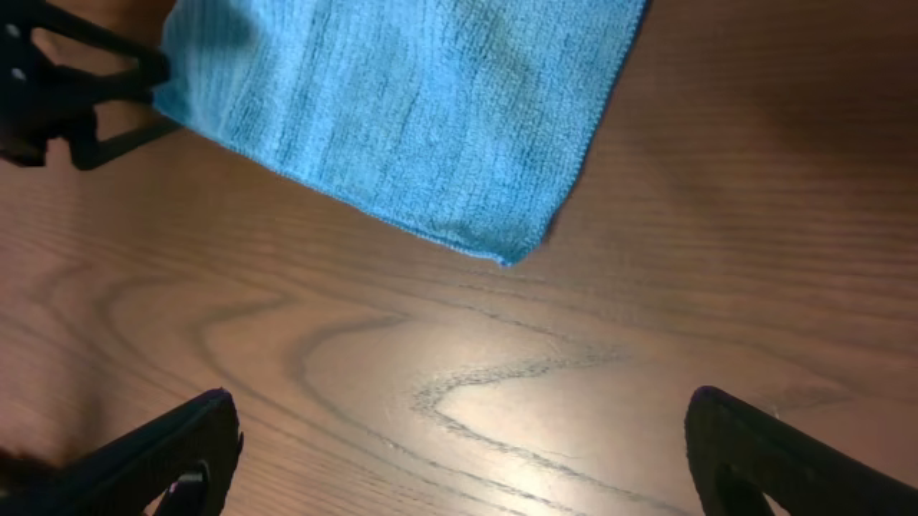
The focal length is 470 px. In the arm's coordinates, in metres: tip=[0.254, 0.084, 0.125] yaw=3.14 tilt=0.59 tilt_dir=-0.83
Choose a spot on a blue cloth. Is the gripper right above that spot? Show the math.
Blue cloth: pixel (419, 105)
Going straight down, the gripper lands at: (576, 327)
Gap right in the picture ≈ -0.083 m
Gap up in the picture ≈ 0.116 m
Picture right, in the arm's axes = (cos(yaw), sin(yaw)) = (cos(3.14), sin(3.14)) = (-1.000, 0.002)
Picture up, in the arm's axes = (-sin(yaw), cos(yaw)) = (-0.002, -1.000)
Move = gap right × picture right + gap up × picture up = -0.083 × (-1.000, 0.002) + 0.116 × (-0.002, -1.000) = (0.083, -0.116) m
Target = tip + move = (0.254, 0.084) + (0.083, -0.116) = (0.337, -0.032) m
Length of the move = √(0.083² + (-0.116)²) = 0.143 m
Lined up (within 0.02 m)? 0.143 ≥ 0.02, so no
